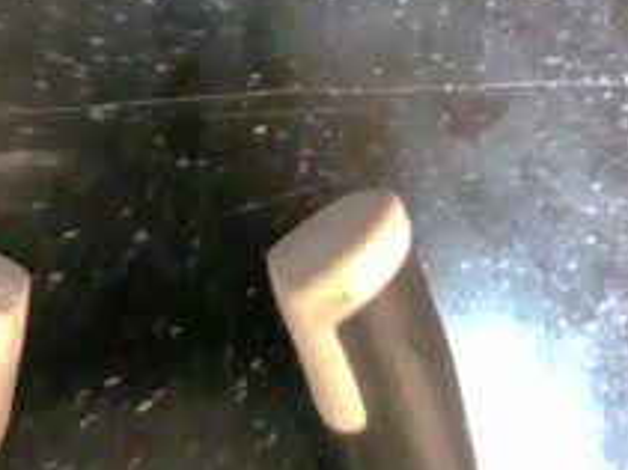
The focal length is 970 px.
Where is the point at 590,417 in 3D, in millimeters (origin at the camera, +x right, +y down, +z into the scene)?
(30, 20, 112)

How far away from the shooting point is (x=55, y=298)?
0.094m

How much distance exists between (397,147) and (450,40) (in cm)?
1.2

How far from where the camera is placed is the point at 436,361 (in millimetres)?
89

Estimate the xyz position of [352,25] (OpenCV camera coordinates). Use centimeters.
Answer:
(0.3, -2.1, 9.8)

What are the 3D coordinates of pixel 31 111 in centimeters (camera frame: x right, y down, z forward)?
(-2.8, -1.2, 9.1)

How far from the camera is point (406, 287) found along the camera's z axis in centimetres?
8.8

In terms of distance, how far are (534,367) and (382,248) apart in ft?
0.102

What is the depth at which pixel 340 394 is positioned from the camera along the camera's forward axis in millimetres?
87

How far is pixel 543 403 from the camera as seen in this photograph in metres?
0.110

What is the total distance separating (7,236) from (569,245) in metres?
0.059

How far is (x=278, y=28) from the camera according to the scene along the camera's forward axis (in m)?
0.096

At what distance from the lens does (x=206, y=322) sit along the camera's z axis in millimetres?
98

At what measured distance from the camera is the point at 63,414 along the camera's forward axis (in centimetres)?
9.6

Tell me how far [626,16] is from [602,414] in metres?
0.043

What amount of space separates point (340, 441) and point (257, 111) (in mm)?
33

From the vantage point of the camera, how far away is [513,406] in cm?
10.9
